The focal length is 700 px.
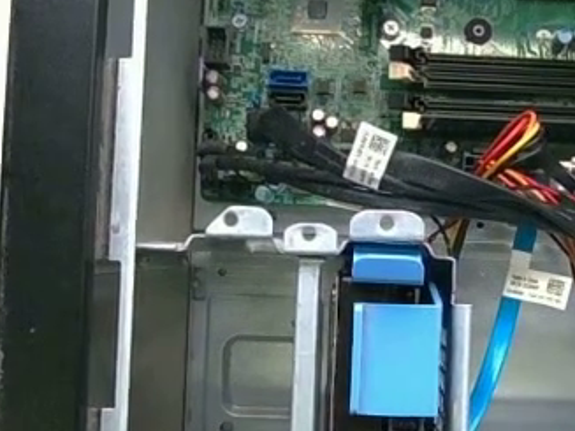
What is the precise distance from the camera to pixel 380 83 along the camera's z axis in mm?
307

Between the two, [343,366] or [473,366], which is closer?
[343,366]

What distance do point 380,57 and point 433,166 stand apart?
9.7 cm

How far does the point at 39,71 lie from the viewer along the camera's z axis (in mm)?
156

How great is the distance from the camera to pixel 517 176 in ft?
0.836

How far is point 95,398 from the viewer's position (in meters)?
0.156

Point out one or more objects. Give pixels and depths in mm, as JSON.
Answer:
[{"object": "cage", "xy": [243, 363], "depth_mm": 321}]

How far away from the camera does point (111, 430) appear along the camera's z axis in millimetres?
157

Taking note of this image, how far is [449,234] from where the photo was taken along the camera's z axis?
25.2 centimetres

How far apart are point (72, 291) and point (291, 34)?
0.631 ft

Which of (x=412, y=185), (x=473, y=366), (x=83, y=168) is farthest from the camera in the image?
(x=473, y=366)

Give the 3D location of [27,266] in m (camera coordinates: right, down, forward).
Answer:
(-0.054, 0.011, 0.154)

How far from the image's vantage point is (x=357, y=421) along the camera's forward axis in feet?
0.546

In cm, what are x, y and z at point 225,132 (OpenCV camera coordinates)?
(-2.6, -3.6, 31.2)

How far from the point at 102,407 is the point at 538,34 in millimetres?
244

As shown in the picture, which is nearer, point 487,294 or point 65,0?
point 65,0

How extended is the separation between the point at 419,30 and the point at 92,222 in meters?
0.201

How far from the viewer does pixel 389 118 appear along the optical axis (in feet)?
1.005
